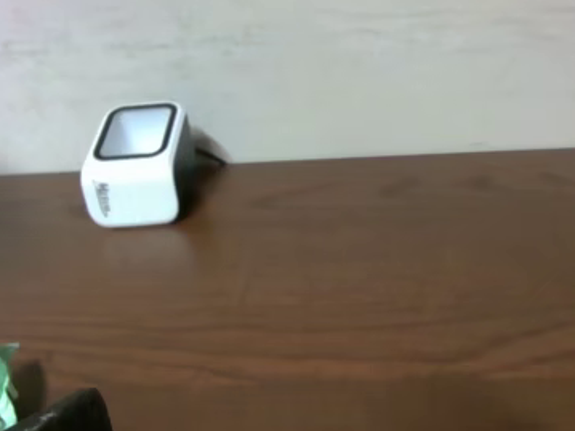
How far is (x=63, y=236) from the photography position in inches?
20.84

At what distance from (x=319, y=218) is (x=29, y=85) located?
1.242ft

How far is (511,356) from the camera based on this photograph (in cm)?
30.4

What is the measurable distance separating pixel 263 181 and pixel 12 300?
0.26 m

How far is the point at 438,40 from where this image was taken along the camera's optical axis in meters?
0.53

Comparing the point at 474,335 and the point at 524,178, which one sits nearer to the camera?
the point at 474,335

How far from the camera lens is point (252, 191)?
0.56m

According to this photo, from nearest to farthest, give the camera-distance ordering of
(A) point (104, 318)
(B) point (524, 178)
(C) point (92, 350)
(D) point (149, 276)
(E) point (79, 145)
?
1. (C) point (92, 350)
2. (A) point (104, 318)
3. (D) point (149, 276)
4. (B) point (524, 178)
5. (E) point (79, 145)

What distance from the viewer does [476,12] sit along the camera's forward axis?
510 millimetres

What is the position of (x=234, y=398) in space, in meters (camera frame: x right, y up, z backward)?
(-0.031, -0.110, -0.314)

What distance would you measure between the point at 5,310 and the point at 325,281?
0.820 ft

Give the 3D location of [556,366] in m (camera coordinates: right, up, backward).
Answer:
(0.162, -0.091, -0.290)

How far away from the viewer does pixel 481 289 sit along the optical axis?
1.197 ft

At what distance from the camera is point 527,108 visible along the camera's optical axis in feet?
1.78

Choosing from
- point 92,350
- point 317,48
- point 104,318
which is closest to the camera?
point 92,350

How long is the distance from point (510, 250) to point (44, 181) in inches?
21.08

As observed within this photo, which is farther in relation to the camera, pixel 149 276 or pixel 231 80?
pixel 231 80

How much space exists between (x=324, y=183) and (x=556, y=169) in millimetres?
245

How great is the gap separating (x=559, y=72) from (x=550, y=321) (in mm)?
318

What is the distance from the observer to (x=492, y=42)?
520 millimetres

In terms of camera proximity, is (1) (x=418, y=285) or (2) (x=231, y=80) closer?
(1) (x=418, y=285)

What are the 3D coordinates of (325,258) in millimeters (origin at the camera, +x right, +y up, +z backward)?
(33, -36, -430)

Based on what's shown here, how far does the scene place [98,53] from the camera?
0.60 meters
